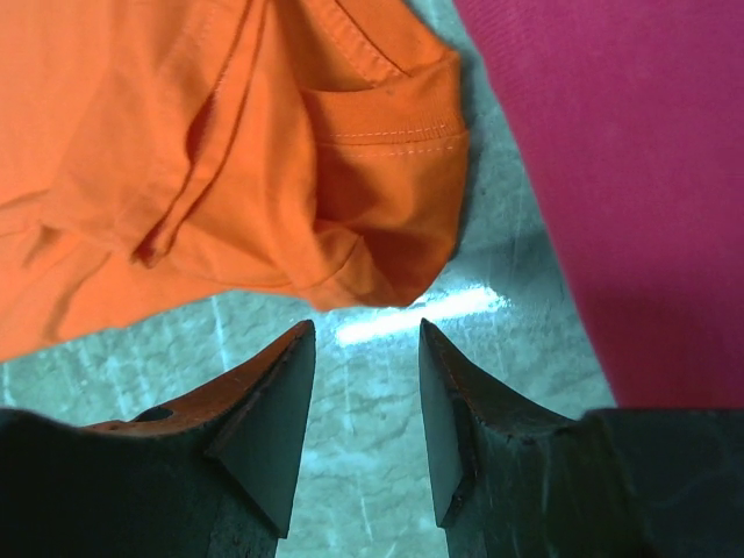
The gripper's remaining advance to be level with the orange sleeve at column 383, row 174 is 4.7 centimetres.
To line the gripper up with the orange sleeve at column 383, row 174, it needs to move 0.5 centimetres right.
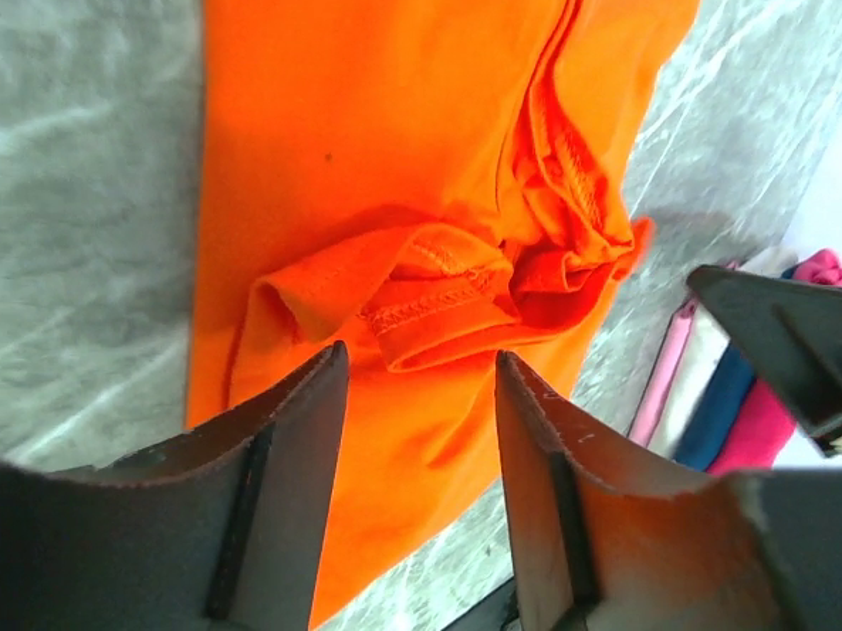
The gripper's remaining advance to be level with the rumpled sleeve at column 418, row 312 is 3.2 centimetres.
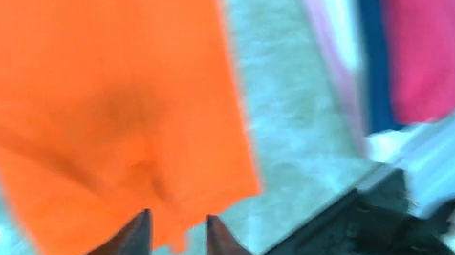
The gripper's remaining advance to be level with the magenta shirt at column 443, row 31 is 20.8 centimetres.
